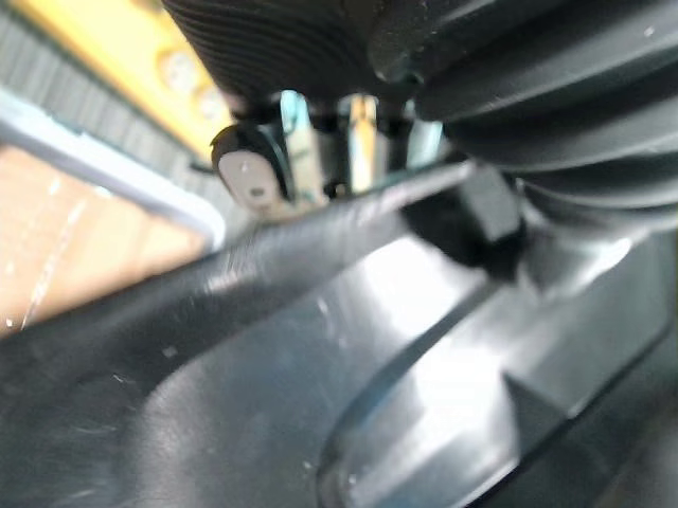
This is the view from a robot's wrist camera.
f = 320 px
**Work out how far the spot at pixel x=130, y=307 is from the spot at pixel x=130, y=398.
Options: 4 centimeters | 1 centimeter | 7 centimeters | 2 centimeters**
2 centimeters

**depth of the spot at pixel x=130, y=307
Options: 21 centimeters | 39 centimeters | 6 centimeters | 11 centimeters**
6 centimeters

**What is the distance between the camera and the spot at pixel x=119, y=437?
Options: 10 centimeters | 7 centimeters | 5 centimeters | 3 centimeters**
7 centimeters

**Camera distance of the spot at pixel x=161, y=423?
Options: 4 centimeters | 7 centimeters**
7 centimeters

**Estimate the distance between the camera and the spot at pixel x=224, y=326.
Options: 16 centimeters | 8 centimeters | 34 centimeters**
8 centimeters

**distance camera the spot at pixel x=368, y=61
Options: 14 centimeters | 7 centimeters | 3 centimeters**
7 centimeters

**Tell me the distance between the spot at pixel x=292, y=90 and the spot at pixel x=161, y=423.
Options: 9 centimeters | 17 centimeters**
9 centimeters

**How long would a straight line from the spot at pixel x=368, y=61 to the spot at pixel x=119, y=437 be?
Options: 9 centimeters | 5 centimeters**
9 centimeters

